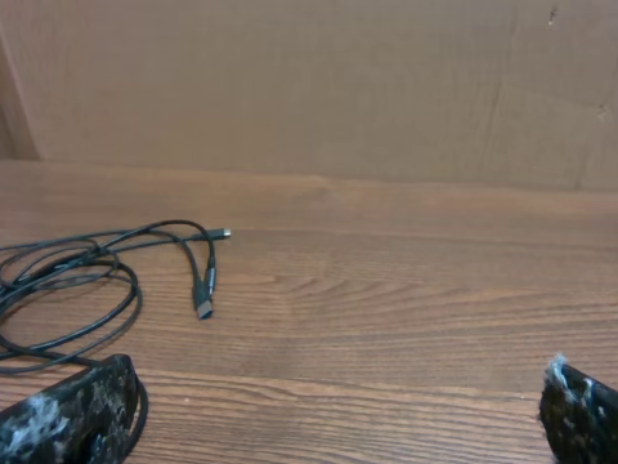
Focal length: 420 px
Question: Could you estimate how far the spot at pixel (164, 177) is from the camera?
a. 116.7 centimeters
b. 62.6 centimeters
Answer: b.

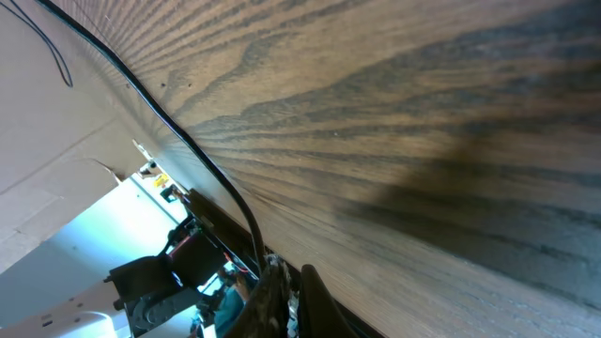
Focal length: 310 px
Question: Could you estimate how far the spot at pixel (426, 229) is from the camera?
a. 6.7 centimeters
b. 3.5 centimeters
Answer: a.

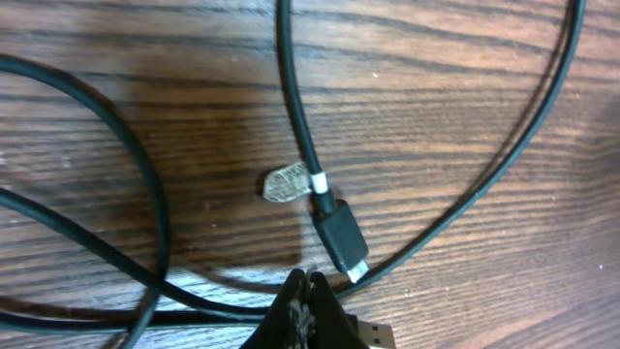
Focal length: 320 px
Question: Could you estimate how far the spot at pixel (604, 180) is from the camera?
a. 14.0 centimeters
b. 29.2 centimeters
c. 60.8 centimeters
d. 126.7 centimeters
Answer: a.

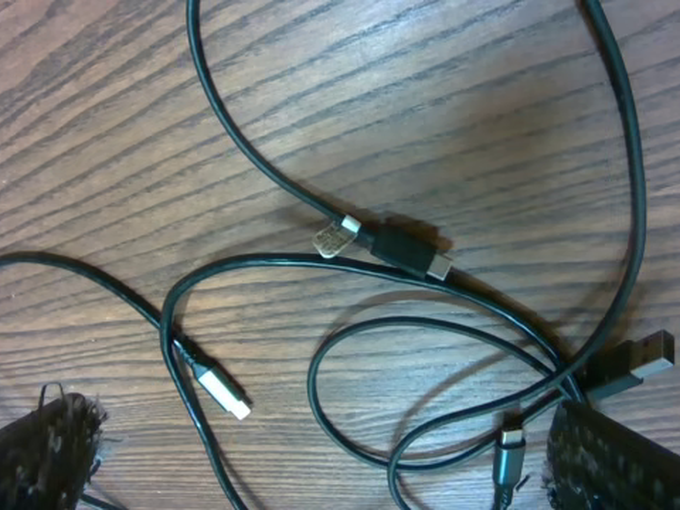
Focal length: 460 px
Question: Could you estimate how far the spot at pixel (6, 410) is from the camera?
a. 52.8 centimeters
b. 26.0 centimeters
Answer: b.

